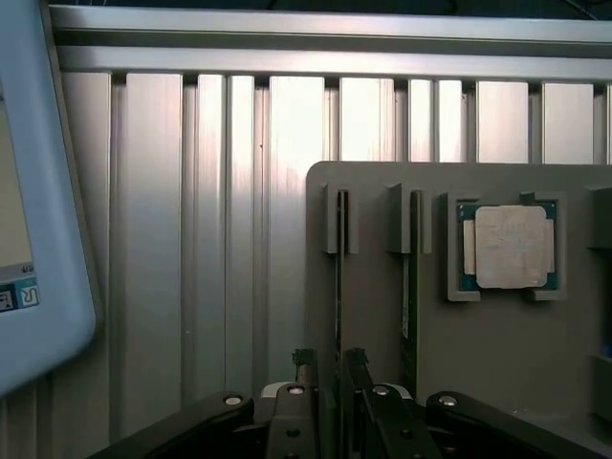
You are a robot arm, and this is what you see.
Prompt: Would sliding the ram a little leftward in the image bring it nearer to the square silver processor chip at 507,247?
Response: no

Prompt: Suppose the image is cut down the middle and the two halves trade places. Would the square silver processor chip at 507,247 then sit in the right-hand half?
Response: no

